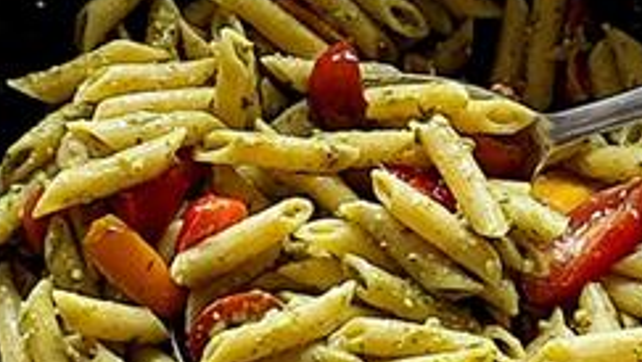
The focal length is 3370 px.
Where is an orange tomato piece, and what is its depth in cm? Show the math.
Location: (133, 265)
Edge pixels: (91, 223), (178, 313)
Size in pixels = sqrt((178 - 91)^2 + (313 - 223)^2) = 125 px
Physical size ≈ 3.4 cm
Distance from the camera = focal length * physical size / size in pixels = 3370 * 3.4 / 125 = 91.7 cm
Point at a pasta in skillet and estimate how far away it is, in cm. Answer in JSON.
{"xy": [381, 284], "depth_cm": 91.6}
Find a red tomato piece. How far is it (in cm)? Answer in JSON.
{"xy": [593, 241], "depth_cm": 92.5}
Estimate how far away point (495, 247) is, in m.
0.921
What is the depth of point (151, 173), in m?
0.924
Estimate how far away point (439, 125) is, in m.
0.930
